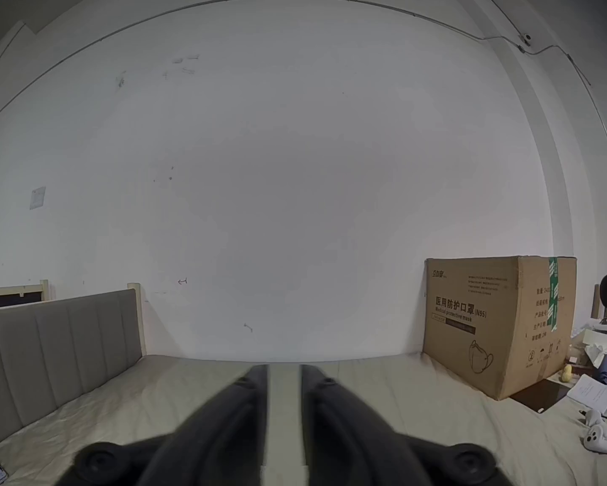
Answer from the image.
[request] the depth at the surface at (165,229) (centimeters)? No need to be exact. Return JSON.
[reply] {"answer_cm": 110}
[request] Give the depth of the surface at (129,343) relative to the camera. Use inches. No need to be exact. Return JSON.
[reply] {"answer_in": 34}
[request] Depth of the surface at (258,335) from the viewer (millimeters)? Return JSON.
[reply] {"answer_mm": 1089}
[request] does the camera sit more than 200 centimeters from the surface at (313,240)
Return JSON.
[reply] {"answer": false}
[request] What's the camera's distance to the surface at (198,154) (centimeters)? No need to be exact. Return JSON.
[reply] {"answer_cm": 115}
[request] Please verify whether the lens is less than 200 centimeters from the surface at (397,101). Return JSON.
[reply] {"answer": true}
